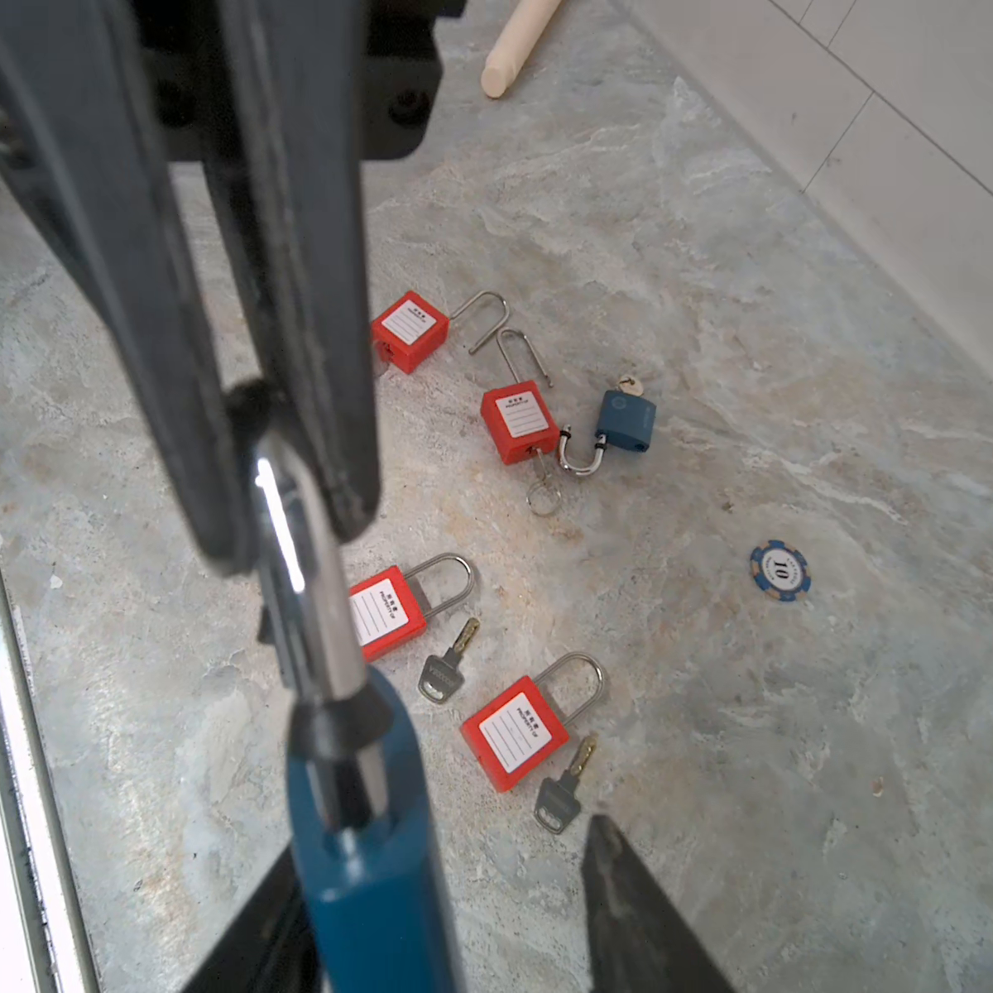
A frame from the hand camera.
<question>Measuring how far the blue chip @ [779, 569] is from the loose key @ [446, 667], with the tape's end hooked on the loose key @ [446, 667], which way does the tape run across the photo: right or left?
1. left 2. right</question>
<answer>2. right</answer>
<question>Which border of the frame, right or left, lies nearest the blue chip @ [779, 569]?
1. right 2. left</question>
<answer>1. right</answer>
